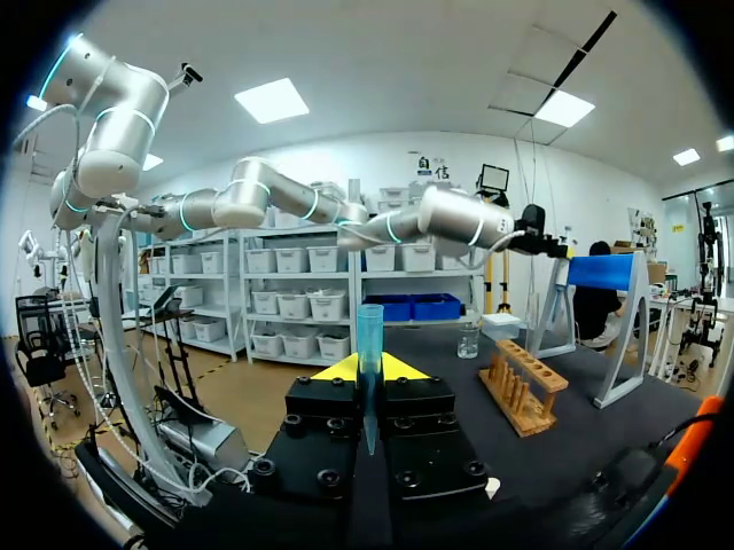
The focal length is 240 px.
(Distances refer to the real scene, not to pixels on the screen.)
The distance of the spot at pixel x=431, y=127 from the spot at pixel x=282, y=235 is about 2.12 metres.
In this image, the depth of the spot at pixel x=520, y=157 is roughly 2.44 metres.
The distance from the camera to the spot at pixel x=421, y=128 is 2.53 metres.
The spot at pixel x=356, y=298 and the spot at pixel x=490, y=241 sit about 1.74 metres from each other.
